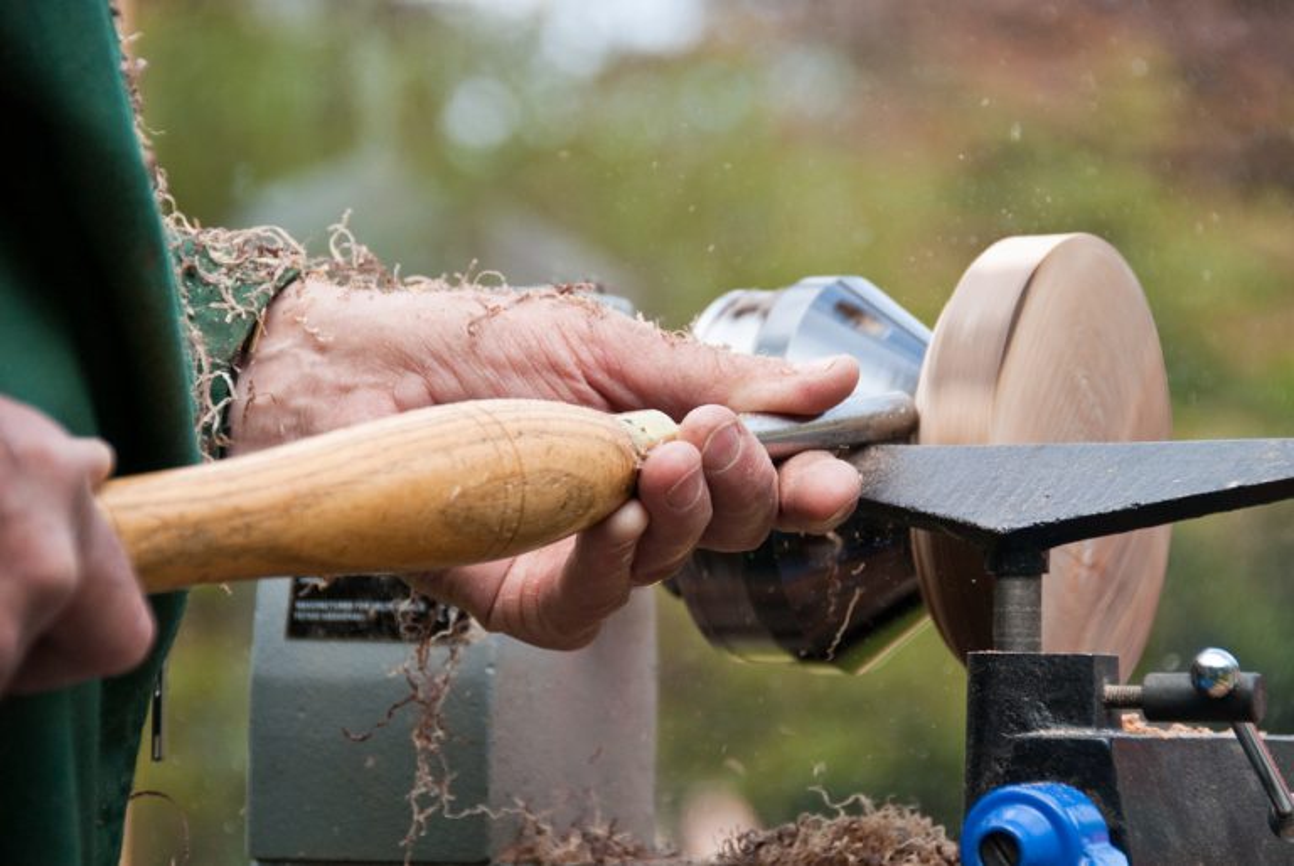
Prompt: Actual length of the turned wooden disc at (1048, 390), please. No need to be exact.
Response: It's 125 mm long.

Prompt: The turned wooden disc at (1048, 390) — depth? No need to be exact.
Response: It's roughly 862 mm from the lens.

